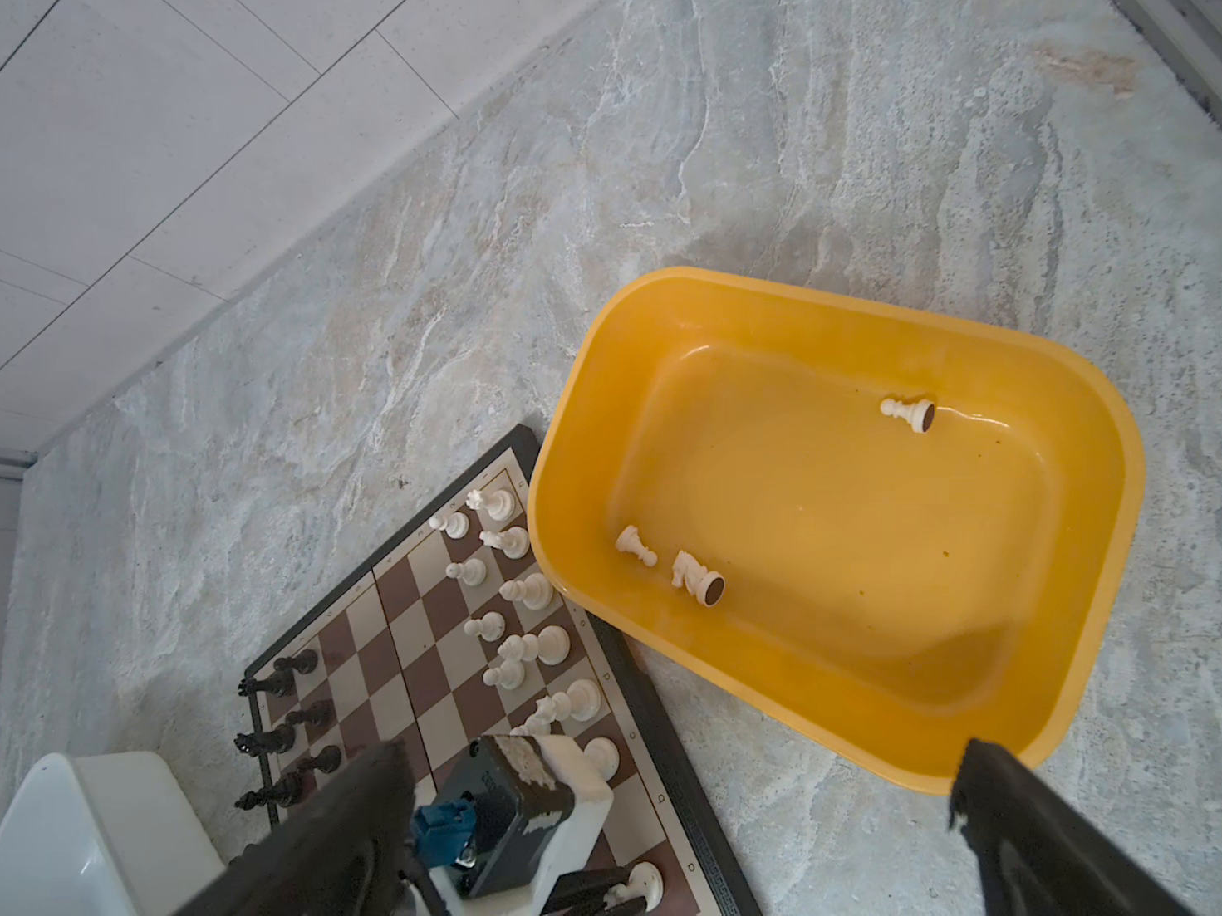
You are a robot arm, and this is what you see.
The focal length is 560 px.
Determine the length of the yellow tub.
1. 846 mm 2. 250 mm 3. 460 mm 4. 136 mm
2
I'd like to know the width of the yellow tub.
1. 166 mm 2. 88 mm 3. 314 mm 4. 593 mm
1
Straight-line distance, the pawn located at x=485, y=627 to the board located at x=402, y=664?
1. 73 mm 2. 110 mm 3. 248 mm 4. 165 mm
1
